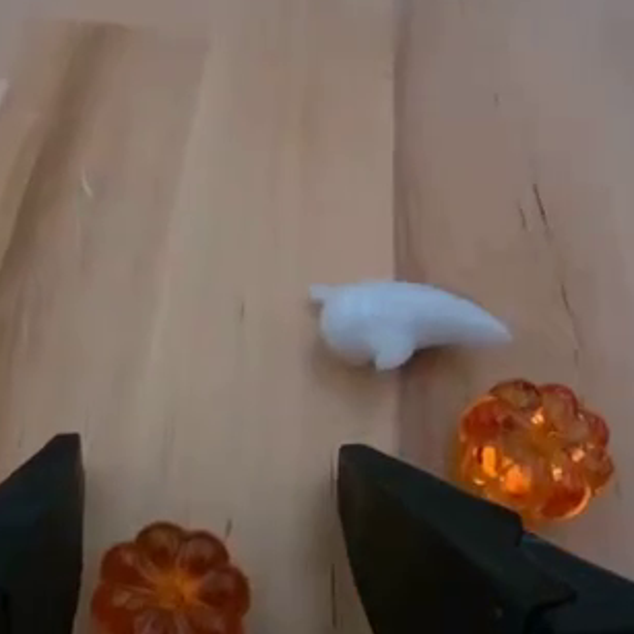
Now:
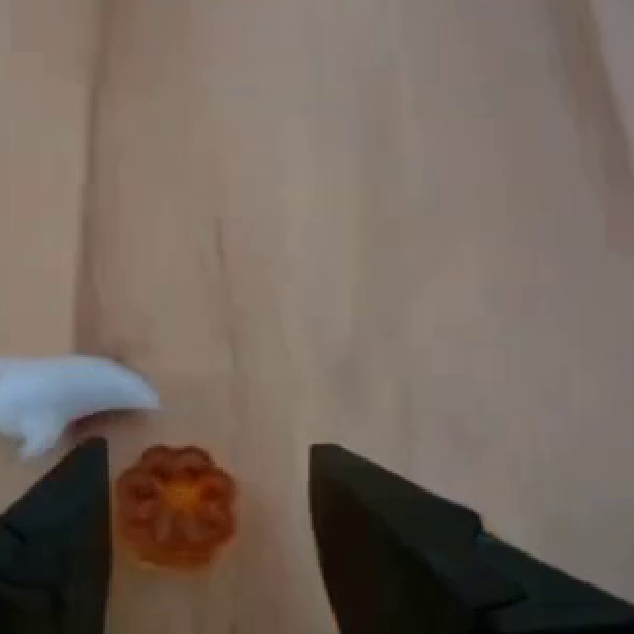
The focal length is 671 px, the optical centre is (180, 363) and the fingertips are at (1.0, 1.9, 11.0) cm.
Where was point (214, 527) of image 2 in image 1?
[591, 464]
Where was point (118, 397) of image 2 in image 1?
[467, 328]
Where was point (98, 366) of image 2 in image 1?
[445, 293]
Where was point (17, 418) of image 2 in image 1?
[362, 336]
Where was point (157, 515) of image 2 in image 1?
[519, 450]
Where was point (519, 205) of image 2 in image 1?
out of view
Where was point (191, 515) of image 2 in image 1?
[559, 452]
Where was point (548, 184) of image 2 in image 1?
out of view
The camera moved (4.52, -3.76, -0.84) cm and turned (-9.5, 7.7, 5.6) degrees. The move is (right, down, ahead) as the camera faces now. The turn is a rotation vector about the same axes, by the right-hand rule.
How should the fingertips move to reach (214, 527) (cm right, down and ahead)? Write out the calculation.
Same point in image 1: (591, 464)
Lens distortion: small
Corrected for the turn = (591, 464) rotated by (9.5, -7.7, -5.6) degrees = (476, 316)
Shift in x = 476 - 214 = 262 px
Pixels from centre = 476 - 180 = 296 px
Depth = (focal length * move right - pixels from centre * move ahead) / shift = (671 * 4.52 - 296 * (-0.84)) / 262 = (3032.92 - (-248.64)) / 262 = 3281.56 / 262 = 12.5 cm
Right of the camera = (x - centre x) * depth / focal length = (214 - 180) * 12.5 / 671 = 0.6 cm
Down from the camera = (y - centre y) * depth / focal length = (527 - 363) * 12.5 / 671 = 3.1 cm
From the fingertips = (right, down, depth) - fingertips = (0.6, 3.1, 12.5) - (1.0, 1.9, 11.0) = (-0.4, 1.2, 1.5) cm
If I closed now, would that point be between the fingertips? maybe
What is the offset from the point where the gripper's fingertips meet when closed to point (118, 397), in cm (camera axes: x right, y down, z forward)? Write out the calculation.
Same point in image 1: (467, 328)
Lens distortion: small
Corrected for the turn = (467, 328) rotated by (9.5, -7.7, -5.6) degrees = (361, 195)
Shift in x = 361 - 118 = 243 px
Pixels from centre = 361 - 180 = 181 px
Depth = (focal length * move right - pixels from centre * move ahead) / shift = (671 * 4.52 - 181 * (-0.84)) / 243 = (3032.92 - (-152.04)) / 243 = 3184.96 / 243 = 13.1 cm
Right of the camera = (x - centre x) * depth / focal length = (118 - 180) * 13.1 / 671 = -1.2 cm
Down from the camera = (y - centre y) * depth / focal length = (397 - 363) * 13.1 / 671 = 0.7 cm
From the fingertips = (right, down, depth) - fingertips = (-1.2, 0.7, 13.1) - (1.0, 1.9, 11.0) = (-2.2, -1.2, 2.1) cm
If I closed now, would that point be between the fingertips? no
